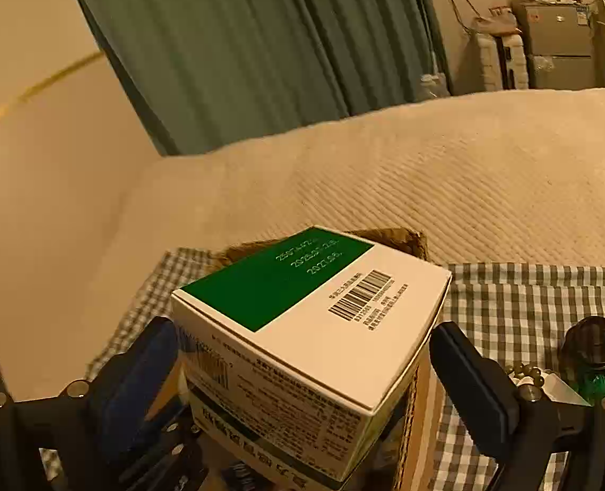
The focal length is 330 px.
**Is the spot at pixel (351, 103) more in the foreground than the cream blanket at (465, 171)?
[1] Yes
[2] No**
2

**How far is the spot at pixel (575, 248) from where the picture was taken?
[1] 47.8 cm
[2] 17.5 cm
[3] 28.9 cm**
3

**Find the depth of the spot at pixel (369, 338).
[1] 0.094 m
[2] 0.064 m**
1

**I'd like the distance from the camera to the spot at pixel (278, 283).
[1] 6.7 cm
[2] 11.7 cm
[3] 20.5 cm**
2

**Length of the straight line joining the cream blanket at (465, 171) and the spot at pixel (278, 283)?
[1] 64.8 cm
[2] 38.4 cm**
2

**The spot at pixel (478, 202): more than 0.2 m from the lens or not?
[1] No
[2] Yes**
2

